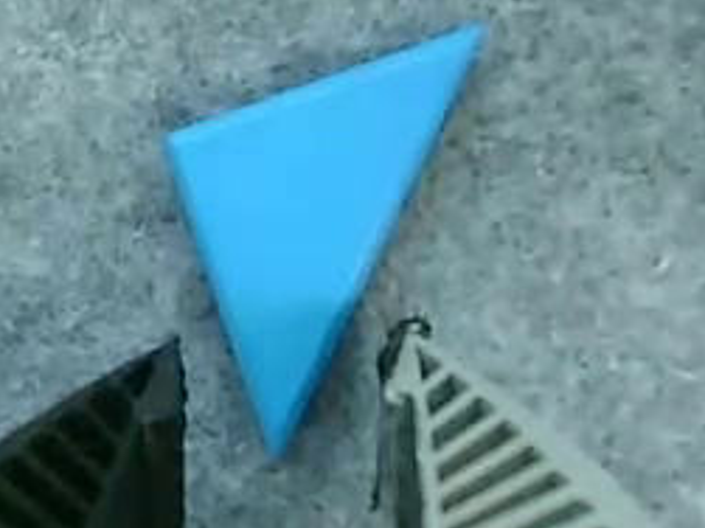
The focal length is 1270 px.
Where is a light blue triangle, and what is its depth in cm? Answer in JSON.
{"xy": [310, 214], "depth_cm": 12.8}
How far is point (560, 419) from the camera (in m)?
0.130
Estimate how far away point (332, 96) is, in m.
0.128
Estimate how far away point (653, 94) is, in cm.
13.1
